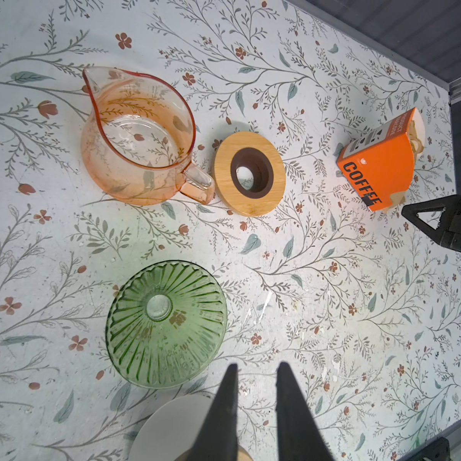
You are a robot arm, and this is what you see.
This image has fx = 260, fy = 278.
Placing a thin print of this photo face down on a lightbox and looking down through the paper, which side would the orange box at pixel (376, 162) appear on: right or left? left
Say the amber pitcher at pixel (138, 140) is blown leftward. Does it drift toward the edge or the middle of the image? the edge
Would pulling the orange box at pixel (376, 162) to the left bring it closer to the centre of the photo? yes
